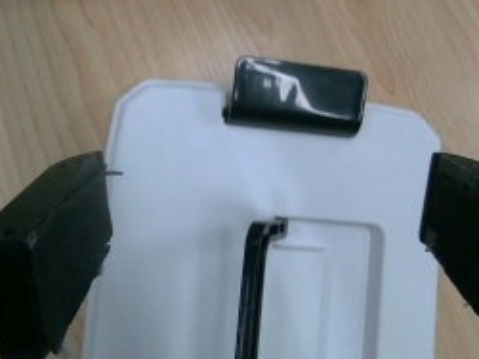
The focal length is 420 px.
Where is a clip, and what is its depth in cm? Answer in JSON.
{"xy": [296, 94], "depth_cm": 19.9}
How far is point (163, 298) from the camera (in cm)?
19.9
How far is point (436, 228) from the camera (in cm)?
8.9
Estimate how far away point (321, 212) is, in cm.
21.2
